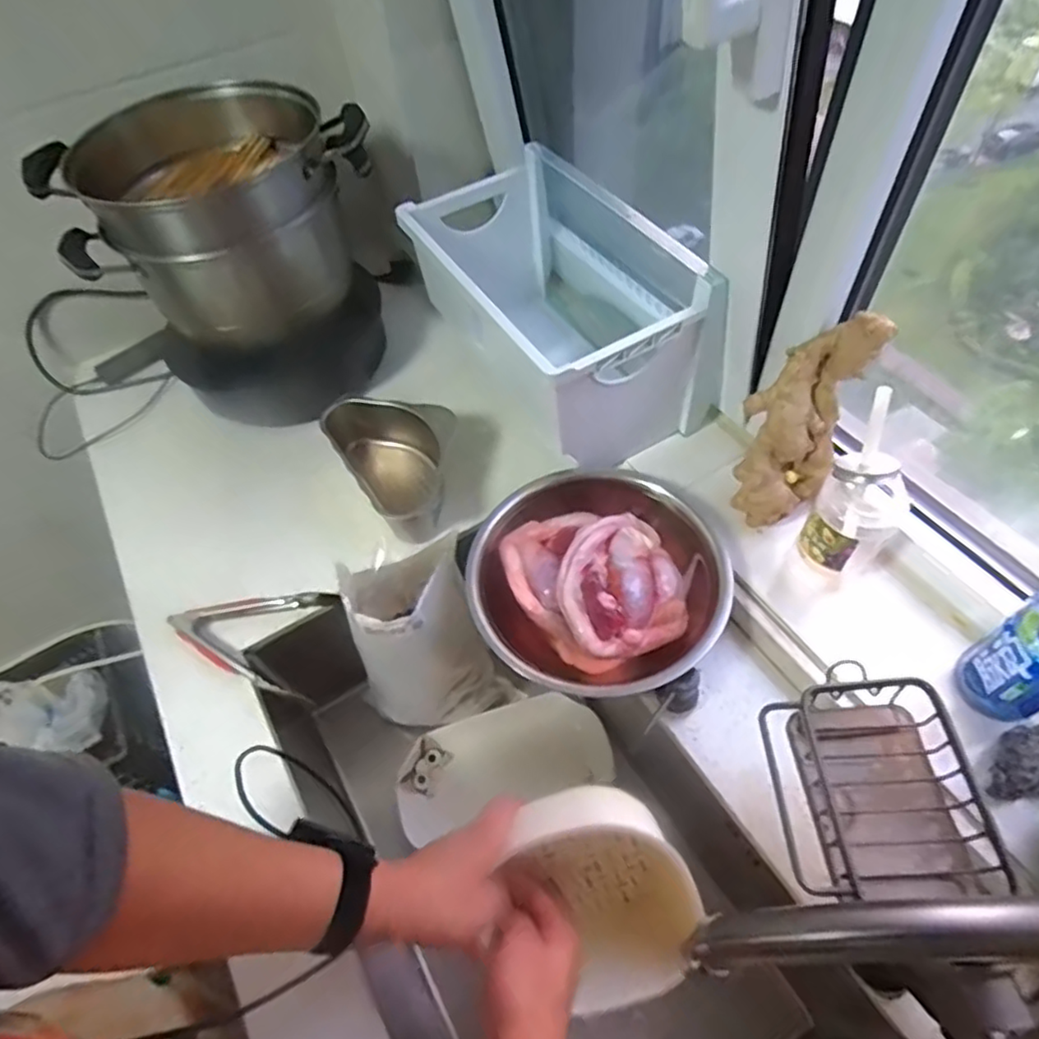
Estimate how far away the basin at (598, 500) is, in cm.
68.7
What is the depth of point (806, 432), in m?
0.628
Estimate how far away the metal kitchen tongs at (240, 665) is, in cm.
72.0
